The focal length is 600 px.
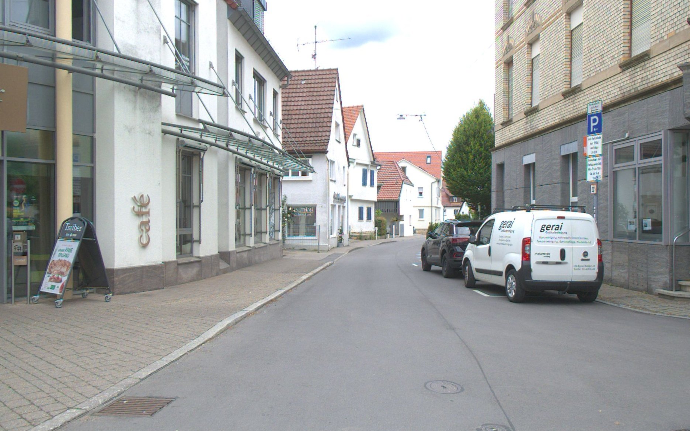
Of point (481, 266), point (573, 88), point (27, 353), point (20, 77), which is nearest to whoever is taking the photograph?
point (27, 353)

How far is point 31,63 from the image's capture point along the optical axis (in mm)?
9724

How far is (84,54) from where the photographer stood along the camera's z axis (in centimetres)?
919

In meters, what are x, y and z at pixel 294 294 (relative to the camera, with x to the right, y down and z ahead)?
(-1.06, 1.57, 12.52)

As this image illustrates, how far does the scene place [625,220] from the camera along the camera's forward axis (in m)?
13.7

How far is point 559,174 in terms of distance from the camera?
16.7 metres

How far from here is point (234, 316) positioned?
8.98 metres

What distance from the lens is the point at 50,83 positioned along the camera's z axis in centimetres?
1066

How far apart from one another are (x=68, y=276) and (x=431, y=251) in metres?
10.9

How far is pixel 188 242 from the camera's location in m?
14.5

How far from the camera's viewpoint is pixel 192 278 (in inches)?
555

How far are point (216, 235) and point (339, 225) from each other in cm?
1975

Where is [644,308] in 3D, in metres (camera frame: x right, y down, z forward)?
(5.30, 1.56, 10.43)

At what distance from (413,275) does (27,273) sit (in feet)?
31.0

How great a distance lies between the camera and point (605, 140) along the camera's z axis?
38.8ft

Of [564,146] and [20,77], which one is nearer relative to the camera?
[20,77]

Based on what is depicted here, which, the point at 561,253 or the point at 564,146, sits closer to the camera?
the point at 561,253

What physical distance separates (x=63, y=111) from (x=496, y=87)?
1674cm

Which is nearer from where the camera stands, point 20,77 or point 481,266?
point 20,77

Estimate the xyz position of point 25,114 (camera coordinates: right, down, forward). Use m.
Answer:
(-5.15, -1.55, 9.66)

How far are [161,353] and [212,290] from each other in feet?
19.0

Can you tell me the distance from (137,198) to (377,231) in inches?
1660

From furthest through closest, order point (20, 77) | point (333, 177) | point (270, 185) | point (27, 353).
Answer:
point (333, 177) > point (270, 185) > point (20, 77) > point (27, 353)
